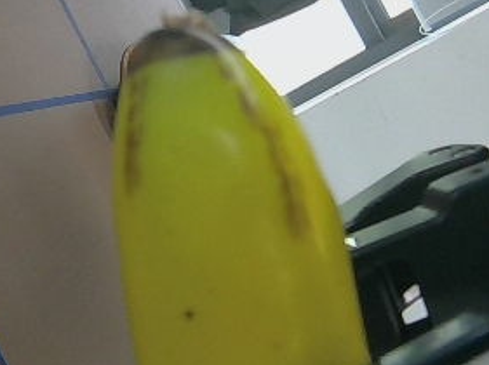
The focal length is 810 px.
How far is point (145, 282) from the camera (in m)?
0.13
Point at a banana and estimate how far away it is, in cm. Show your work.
Location: (235, 258)
Edges: (133, 333), (354, 293)
Span in pixels = sqrt((354 - 133)**2 + (333 - 293)**2) = 225 px
Physical span ~ 3.6 cm
Depth = focal length * physical span / span in pixels = 810 * 3.6 / 225 = 13.0 cm
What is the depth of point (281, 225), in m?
0.13
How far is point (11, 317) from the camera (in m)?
0.68
